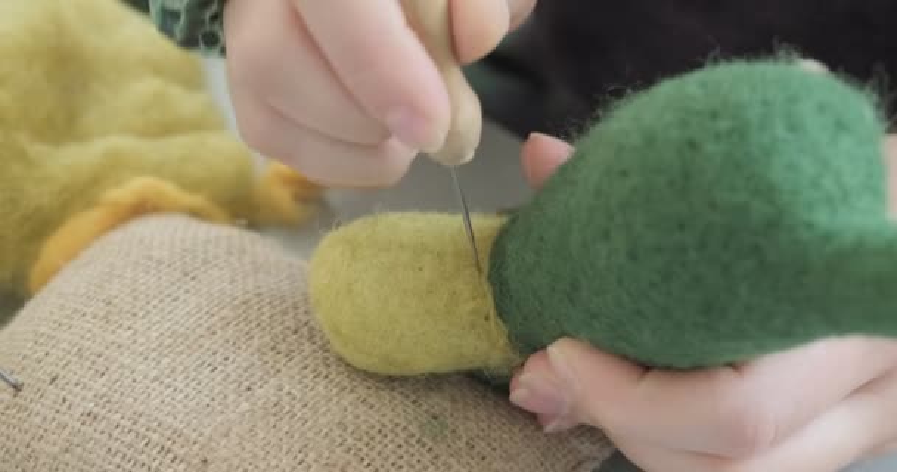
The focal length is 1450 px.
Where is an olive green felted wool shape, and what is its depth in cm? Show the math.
Position in the image: (708, 224)
Edge pixels: (493, 286), (885, 171)
Span in pixels = √((885 − 493)² + (286 − 171)²) = 409 px
True span ≈ 10.5 cm
Depth = focal length × true span ÷ span in pixels = 1450 × 10.5 ÷ 409 = 37.2 cm
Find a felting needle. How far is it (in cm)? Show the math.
Position in the image: (466, 219)
Edge pixels: (453, 167), (481, 273)
Span in pixels = √((481 − 453)² + (273 − 167)²) = 110 px
True span ≈ 3.5 cm
Depth = focal length × true span ÷ span in pixels = 1450 × 3.5 ÷ 110 = 46.1 cm
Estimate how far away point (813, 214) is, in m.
0.354
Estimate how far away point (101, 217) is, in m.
0.548
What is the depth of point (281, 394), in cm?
46.6
